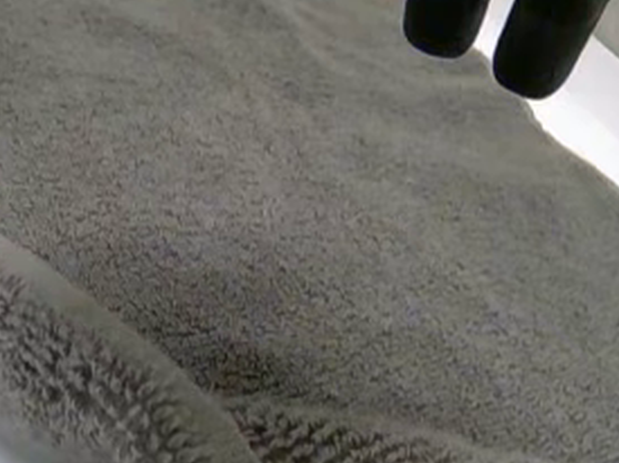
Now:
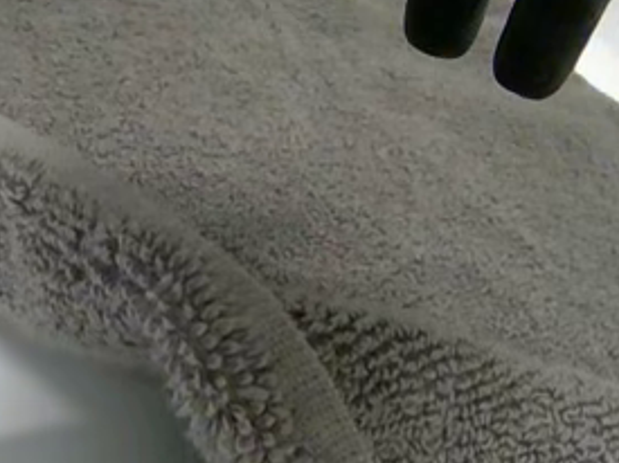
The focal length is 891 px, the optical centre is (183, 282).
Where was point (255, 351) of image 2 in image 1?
out of view
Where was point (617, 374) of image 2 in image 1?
[578, 440]
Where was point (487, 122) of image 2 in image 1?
[454, 186]
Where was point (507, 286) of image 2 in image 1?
[472, 354]
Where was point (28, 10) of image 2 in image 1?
[9, 91]
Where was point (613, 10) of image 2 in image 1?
[580, 60]
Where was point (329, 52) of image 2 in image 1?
[302, 122]
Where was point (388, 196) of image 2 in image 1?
[357, 268]
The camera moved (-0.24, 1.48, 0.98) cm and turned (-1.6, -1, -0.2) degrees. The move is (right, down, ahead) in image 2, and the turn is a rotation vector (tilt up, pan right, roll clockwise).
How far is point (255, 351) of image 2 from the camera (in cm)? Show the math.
In image 1: out of view, so can't triangulate
Estimated depth ≈ 11.0 cm
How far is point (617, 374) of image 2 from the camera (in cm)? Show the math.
In image 1: (578, 440)
Lens distortion: small
With the camera's turn undone = (578, 440) rotated by (1.6, 1, 0.2) degrees = (594, 417)
Disparity in y = 417 − 374 = 43 px
Pixels from centre = 417 − 282 = 135 px
Depth = (focal length × move down − pixels from centre × move ahead) / disparity = (891 × 1.48 − 135 × 0.98) / 43 = (1318.68 − 132.3) / 43 = 1186.38 / 43 = 27.6 cm
